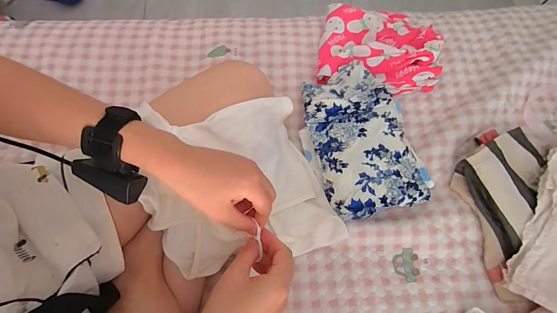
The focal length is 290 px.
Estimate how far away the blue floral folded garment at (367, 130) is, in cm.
45.1
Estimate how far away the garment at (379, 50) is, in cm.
52.1
